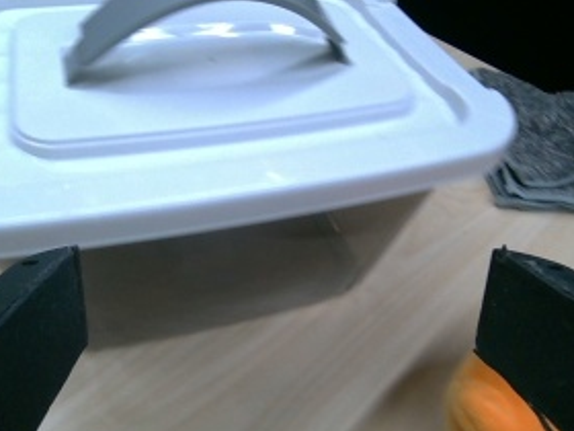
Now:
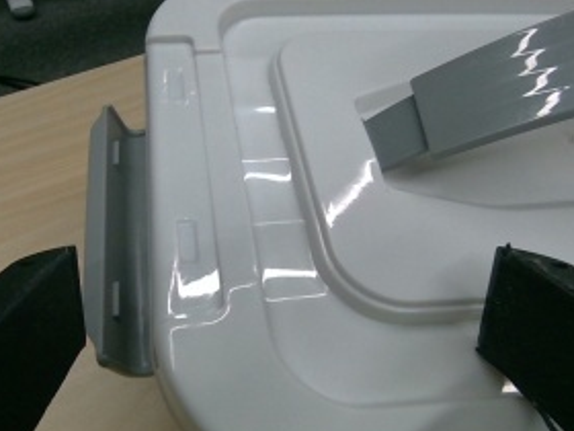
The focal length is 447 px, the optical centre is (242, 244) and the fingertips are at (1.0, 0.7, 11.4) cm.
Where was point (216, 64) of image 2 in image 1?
out of view
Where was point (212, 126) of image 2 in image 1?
out of view
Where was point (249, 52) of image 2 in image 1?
[0, 29]
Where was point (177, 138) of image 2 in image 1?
out of view
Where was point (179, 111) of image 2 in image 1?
out of view
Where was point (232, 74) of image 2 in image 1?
out of view
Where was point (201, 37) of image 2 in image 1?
out of view
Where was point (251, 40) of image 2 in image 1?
[3, 23]
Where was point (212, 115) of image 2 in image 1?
out of view
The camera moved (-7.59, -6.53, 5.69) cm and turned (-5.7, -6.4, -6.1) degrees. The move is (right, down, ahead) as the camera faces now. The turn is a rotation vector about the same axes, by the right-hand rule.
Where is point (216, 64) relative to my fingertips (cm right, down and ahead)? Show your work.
Match in image 1: out of view, so can't triangulate
Depth ≈ 13.5 cm
Right of the camera = (x - centre x) × depth / focal length = (216 - 242) × 13.5 / 447 = -0.8 cm
Down from the camera = (y - centre y) × depth / focal length = (64 - 244) × 13.5 / 447 = -5.4 cm
From the fingertips = (right, down, depth) - fingertips = (-0.8, -5.4, 13.5) - (1.0, 0.7, 11.4) = (-1.8, -6.1, 2.1) cm
Between the fingers? no
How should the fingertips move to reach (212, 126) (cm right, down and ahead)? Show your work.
Match in image 1: out of view, so can't triangulate
Depth ≈ 12.3 cm
Right of the camera = (x - centre x) × depth / focal length = (212 - 242) × 12.3 / 447 = -0.8 cm
Down from the camera = (y - centre y) × depth / focal length = (126 - 244) × 12.3 / 447 = -3.2 cm
From the fingertips = (right, down, depth) - fingertips = (-0.8, -3.2, 12.3) - (1.0, 0.7, 11.4) = (-1.8, -3.9, 0.9) cm
Between the fingers? no
